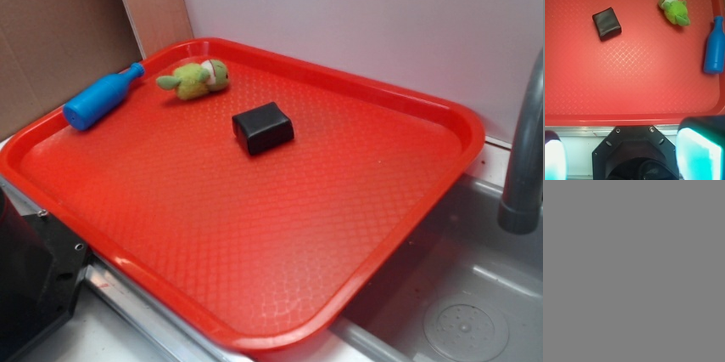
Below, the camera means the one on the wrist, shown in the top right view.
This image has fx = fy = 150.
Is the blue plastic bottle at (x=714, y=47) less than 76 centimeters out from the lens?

Yep.

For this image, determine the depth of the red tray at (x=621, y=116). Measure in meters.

0.299

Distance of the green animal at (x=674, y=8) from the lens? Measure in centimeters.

29.6

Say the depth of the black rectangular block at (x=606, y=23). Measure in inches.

11.5

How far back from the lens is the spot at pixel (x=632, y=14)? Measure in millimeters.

318

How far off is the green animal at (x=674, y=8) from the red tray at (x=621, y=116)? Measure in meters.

0.237

